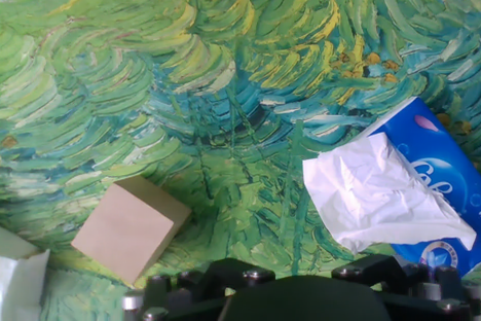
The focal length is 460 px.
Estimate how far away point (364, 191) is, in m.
0.380
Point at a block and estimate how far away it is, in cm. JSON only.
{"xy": [138, 217], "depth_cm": 36.8}
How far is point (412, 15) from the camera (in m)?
0.432
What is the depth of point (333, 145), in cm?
43.1
